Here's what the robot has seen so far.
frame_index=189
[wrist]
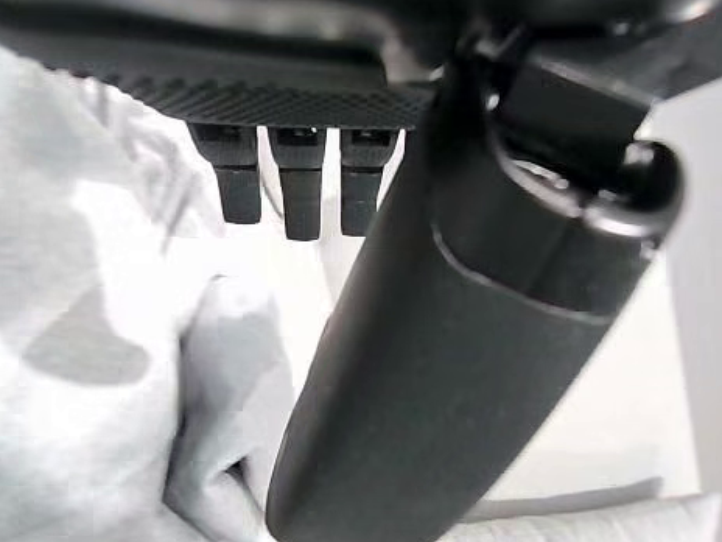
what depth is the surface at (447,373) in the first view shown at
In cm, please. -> 6.9 cm.
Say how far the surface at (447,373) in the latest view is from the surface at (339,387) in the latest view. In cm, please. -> 1.9 cm.
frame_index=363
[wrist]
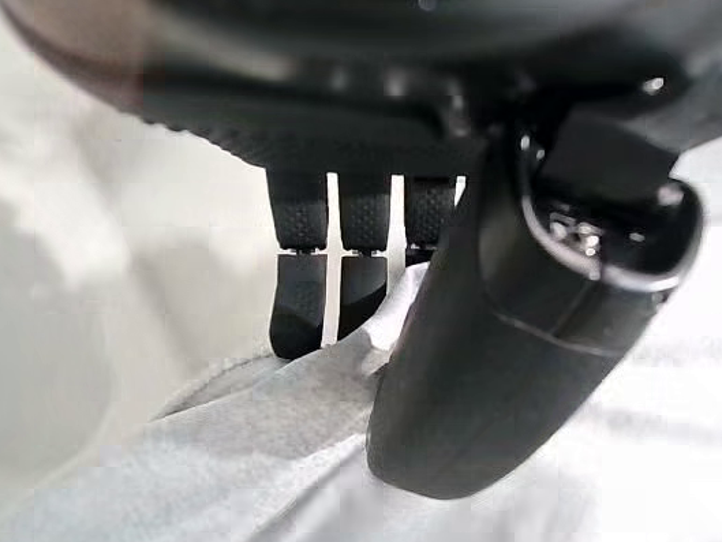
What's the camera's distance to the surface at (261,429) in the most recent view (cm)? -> 10.5 cm.
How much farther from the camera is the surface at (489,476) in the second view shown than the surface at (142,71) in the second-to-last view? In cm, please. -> 2.1 cm.
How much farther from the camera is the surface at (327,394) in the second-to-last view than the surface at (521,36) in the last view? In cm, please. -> 3.4 cm.
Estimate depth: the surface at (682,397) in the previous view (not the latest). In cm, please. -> 69.3 cm.
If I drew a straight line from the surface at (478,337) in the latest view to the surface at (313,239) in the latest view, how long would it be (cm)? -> 7.5 cm.
